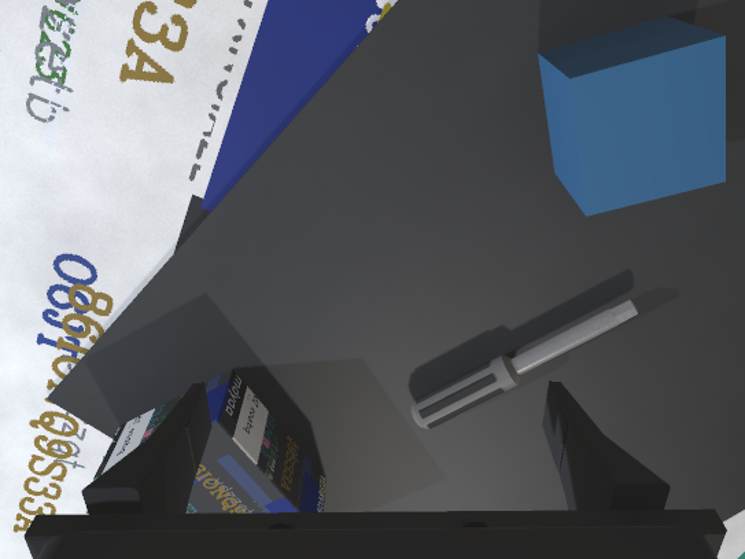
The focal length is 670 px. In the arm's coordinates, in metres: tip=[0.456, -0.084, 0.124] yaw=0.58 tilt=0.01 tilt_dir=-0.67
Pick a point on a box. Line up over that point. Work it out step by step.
Box: pixel (235, 456)
Going straight down, the gripper lands at: (376, 203)
Error right in the picture: about -0.066 m
Error up in the picture: about -0.108 m
Picture right, in the arm's axes = (cos(yaw), sin(yaw)) = (cos(0.58), sin(0.58)) = (0.836, 0.548)
Picture up, in the arm's axes = (-sin(yaw), cos(yaw)) = (-0.548, 0.836)
Move = error right * picture right + error up * picture up = -0.066 * (0.836, 0.548) + (-0.108) * (-0.548, 0.836) = (0.004, -0.126) m
New position = tip + move = (0.456, -0.084) + (0.004, -0.126) = (0.460, -0.210) m
Length of the move = sqrt(0.004^2 + (-0.126)^2) = 0.126 m
Already lined up (within 0.02 m)? 0.126 >= 0.02, so no
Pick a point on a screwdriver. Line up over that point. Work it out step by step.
Screwdriver: pixel (508, 370)
Going straight down, the gripper lands at: (376, 203)
Error right in the picture: about 0.062 m
Error up in the picture: about -0.078 m
Picture right, in the arm's axes = (cos(yaw), sin(yaw)) = (cos(0.58), sin(0.58)) = (0.836, 0.548)
Picture up, in the arm's axes = (-sin(yaw), cos(yaw)) = (-0.548, 0.836)
Move = error right * picture right + error up * picture up = 0.062 * (0.836, 0.548) + (-0.078) * (-0.548, 0.836) = (0.095, -0.031) m
New position = tip + move = (0.456, -0.084) + (0.095, -0.031) = (0.551, -0.115) m
Length of the move = sqrt(0.095^2 + (-0.031)^2) = 0.100 m
Already lined up (within 0.02 m)? 0.100 >= 0.02, so no
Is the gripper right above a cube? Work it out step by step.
Cube: pixel (637, 113)
Going straight down, the gripper lands at: (376, 203)
Error right in the picture: about 0.087 m
Error up in the picture: about 0.049 m
Picture right, in the arm's axes = (cos(yaw), sin(yaw)) = (cos(0.58), sin(0.58)) = (0.836, 0.548)
Picture up, in the arm's axes = (-sin(yaw), cos(yaw)) = (-0.548, 0.836)
Move = error right * picture right + error up * picture up = 0.087 * (0.836, 0.548) + 0.049 * (-0.548, 0.836) = (0.046, 0.089) m
New position = tip + move = (0.456, -0.084) + (0.046, 0.089) = (0.502, 0.005) m
Length of the move = sqrt(0.046^2 + 0.089^2) = 0.100 m
Lined up (within 0.02 m)? 0.100 >= 0.02, so no
